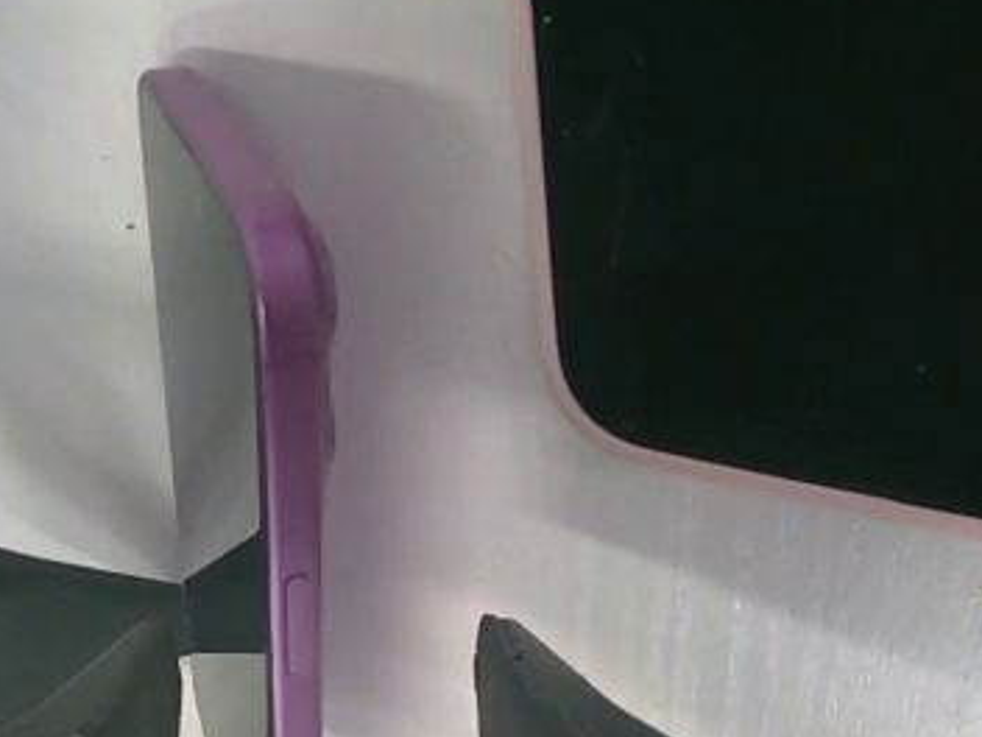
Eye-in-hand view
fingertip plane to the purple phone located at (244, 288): 1.4 cm
